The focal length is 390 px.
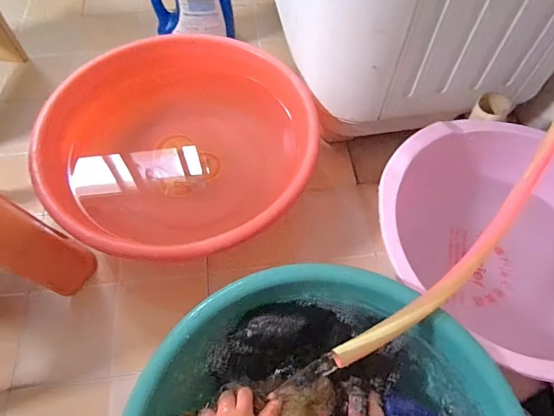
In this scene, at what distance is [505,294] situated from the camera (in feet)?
2.10

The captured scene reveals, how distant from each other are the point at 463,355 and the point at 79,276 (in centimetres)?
59.3

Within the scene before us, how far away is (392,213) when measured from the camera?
553 mm

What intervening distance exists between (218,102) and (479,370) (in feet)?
2.07

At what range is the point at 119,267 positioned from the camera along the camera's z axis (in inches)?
27.88

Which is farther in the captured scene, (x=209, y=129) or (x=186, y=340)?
(x=209, y=129)

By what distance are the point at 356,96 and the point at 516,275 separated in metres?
0.40

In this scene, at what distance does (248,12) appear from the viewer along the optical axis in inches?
41.11

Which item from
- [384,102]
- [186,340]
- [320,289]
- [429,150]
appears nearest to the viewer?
[186,340]

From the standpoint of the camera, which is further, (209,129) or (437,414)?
(209,129)

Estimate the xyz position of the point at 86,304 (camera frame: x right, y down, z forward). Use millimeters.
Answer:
(-320, 161, 655)

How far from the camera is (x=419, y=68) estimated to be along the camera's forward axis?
0.61 m

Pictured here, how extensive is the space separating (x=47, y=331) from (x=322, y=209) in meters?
0.52

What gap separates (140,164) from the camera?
0.73 m

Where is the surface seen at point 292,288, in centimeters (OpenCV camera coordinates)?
(2.1, 10.5, 51.4)

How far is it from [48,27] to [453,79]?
0.99m

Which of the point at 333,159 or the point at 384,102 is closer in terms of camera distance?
the point at 384,102

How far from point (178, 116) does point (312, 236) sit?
357 mm

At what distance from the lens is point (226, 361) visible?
18.84 inches

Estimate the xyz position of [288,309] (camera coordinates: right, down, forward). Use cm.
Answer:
(1.5, 13.3, 50.8)

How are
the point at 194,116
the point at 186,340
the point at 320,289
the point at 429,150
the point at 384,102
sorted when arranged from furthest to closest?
the point at 194,116
the point at 384,102
the point at 429,150
the point at 320,289
the point at 186,340

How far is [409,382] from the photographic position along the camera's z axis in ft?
1.57

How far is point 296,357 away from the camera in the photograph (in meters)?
0.49
